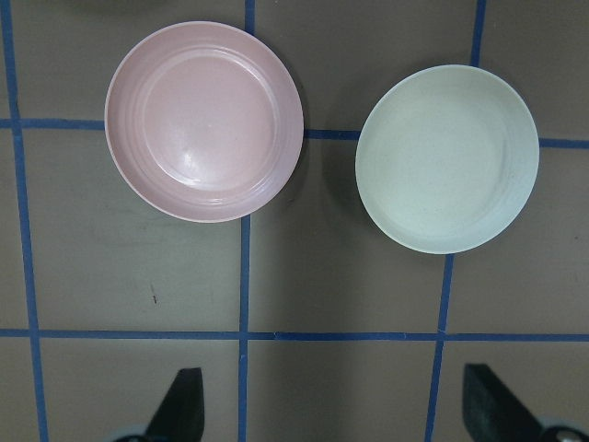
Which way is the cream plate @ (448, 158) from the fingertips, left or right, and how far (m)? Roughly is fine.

Just about 0.16 m right.

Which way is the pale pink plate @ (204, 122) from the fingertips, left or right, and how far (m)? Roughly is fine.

Just about 0.11 m left.

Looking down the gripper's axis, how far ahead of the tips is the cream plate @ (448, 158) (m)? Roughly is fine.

That'd be 0.33 m.

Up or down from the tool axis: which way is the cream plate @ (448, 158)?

Shift up.

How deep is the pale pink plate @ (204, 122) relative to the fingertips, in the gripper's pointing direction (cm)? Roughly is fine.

About 31 cm.

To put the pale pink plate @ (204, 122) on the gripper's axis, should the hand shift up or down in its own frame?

The gripper should go up.

